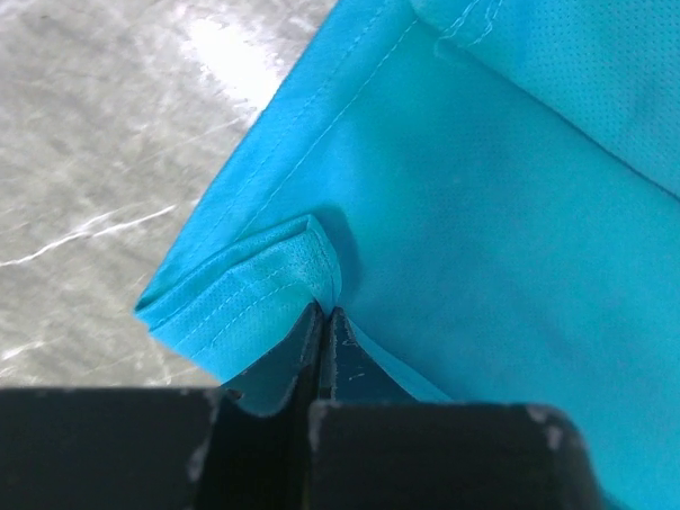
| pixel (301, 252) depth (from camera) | 14.6 cm. |
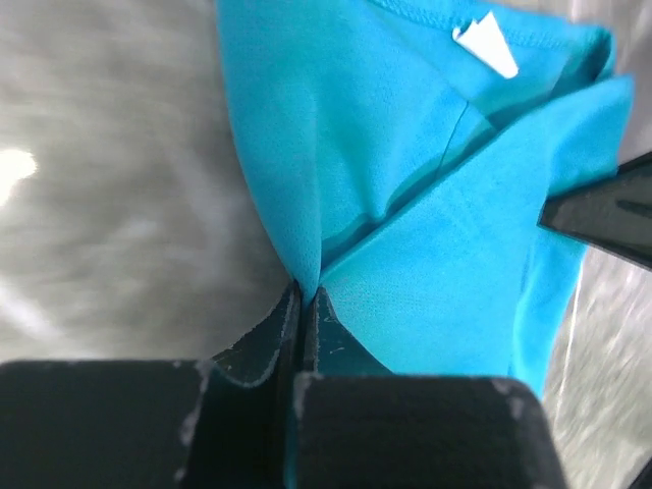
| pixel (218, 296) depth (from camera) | 13.9 cm. |
